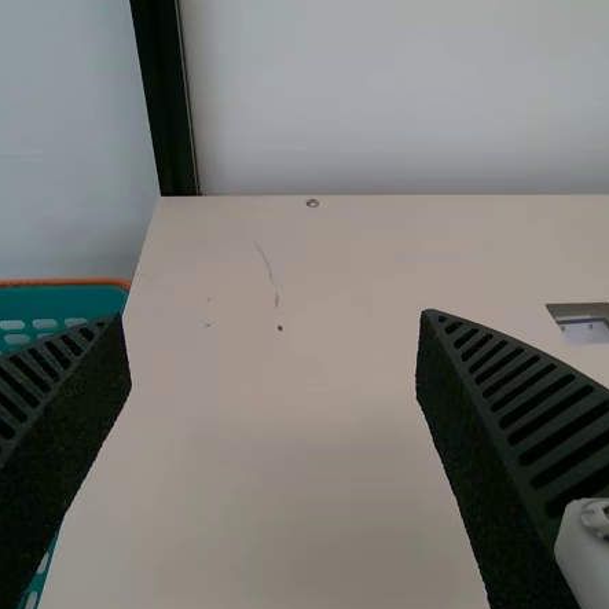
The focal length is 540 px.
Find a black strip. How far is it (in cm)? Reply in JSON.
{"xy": [161, 105], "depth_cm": 53.0}
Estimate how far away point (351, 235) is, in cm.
54.0
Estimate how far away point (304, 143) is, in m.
0.616
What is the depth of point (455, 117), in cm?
60.8
